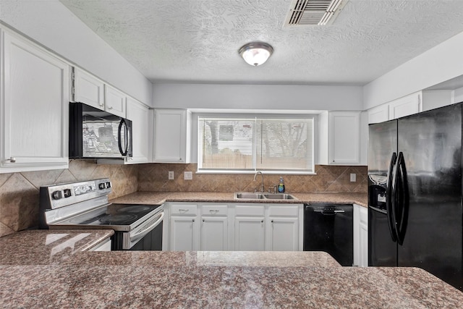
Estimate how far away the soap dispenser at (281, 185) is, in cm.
339.1
